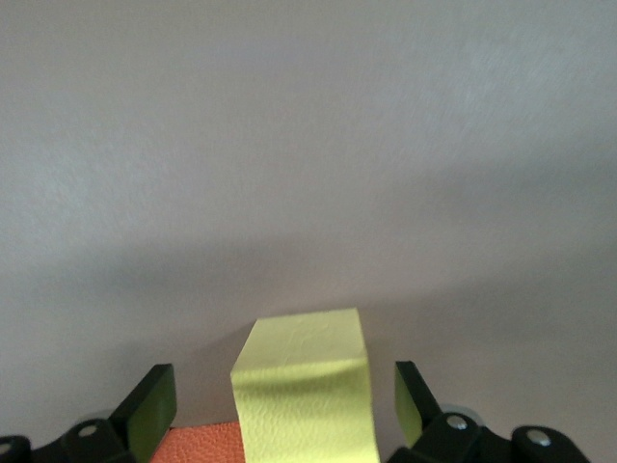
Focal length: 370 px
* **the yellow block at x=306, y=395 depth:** 6.2 inches
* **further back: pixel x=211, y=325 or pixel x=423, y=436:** pixel x=211, y=325
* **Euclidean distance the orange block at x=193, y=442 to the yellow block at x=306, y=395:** 4.4 inches
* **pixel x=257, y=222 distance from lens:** 8.4 inches
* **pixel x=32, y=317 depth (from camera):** 9.1 inches
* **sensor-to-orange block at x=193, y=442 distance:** 8.8 inches
